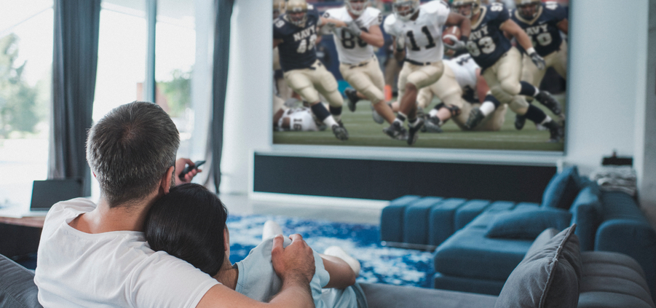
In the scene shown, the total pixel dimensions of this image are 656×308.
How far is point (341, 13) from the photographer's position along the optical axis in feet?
21.5

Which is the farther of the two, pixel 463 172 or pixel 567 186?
pixel 463 172

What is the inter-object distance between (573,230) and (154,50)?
6129 millimetres

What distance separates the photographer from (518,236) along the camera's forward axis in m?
3.11

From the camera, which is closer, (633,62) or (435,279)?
(435,279)

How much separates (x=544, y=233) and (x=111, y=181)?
6.18ft

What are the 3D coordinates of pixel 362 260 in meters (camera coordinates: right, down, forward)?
(0.28, 0.88, 3.81)

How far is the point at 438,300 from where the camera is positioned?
179 cm

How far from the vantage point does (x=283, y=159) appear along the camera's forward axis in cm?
703

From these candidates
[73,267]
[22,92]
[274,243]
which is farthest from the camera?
[22,92]

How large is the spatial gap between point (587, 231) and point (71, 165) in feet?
15.1

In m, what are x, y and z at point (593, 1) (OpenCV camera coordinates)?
(3.12, -1.79, 5.40)

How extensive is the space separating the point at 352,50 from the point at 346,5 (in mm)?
633

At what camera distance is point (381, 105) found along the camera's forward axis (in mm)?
6426

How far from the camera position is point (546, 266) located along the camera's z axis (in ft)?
3.97

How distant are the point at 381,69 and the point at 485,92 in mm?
1420

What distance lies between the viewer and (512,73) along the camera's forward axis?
5.73m

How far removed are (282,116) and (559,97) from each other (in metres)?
3.84

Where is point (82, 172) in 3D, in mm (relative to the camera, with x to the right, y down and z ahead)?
(-2561, 198, 4801)

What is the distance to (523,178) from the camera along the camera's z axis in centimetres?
561

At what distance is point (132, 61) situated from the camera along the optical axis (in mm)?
6074

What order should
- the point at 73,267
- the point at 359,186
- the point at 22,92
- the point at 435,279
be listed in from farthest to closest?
the point at 359,186 → the point at 22,92 → the point at 435,279 → the point at 73,267

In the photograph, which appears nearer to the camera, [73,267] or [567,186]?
[73,267]
